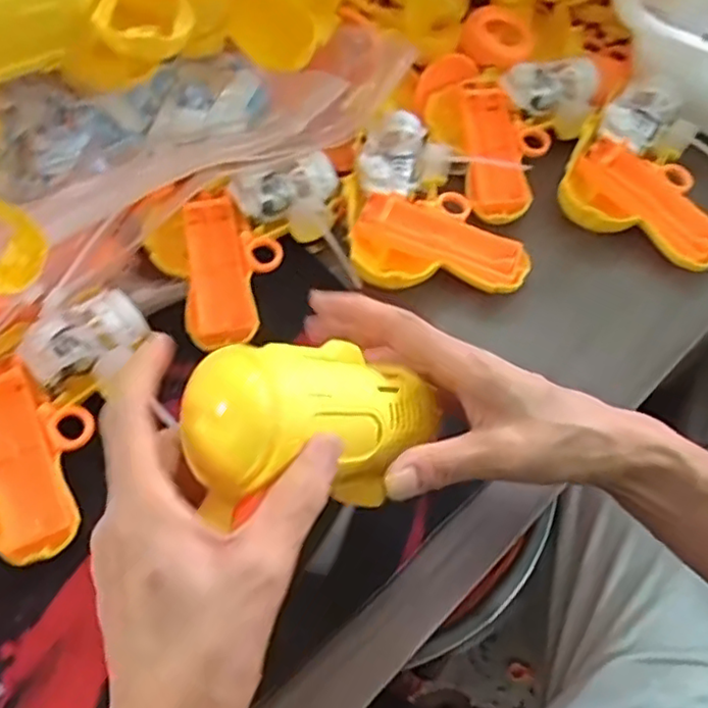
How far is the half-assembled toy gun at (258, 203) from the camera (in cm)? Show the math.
Edges: (144, 247), (343, 248)
True span ≈ 13.3 cm
Apparent span = √((343 − 144)² + (248 − 247)²) = 199 px
Focal length ≈ 670 px
Depth = focal length × true span / apparent span = 670 × 13.3 / 199 = 44.8 cm
